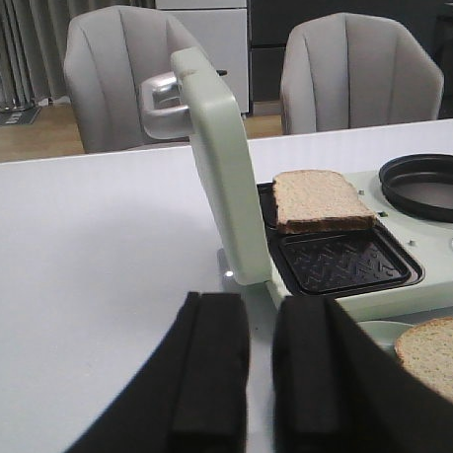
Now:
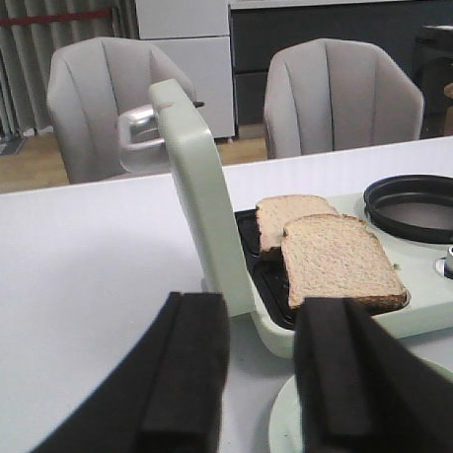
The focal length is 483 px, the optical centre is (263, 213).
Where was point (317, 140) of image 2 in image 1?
[333, 117]
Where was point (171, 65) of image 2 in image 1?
[188, 37]
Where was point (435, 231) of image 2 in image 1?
[452, 210]
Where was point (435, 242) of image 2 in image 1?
[452, 221]
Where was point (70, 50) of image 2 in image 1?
[87, 18]
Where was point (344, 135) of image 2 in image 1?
[361, 113]
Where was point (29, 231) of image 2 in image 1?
[48, 197]
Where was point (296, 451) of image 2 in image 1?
hidden
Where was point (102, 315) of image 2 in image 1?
[120, 280]
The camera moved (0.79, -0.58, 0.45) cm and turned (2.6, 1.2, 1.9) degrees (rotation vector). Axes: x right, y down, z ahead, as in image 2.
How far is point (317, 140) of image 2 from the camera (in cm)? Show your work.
In image 1: (333, 117)
Lens distortion: small
With the camera's turn undone = (333, 117) rotated by (-2.6, -1.2, -1.9) degrees = (319, 138)
Parallax in x = 319 - 317 = 2 px, too small to triangulate
Depth by eye ≈ 148.7 cm
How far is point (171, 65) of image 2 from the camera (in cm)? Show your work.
In image 1: (188, 37)
Lens distortion: small
With the camera's turn undone = (188, 37) rotated by (-2.6, -1.2, -1.9) degrees = (173, 64)
Parallax in x = 173 - 171 = 2 px, too small to triangulate
Depth by eye ≈ 169.8 cm
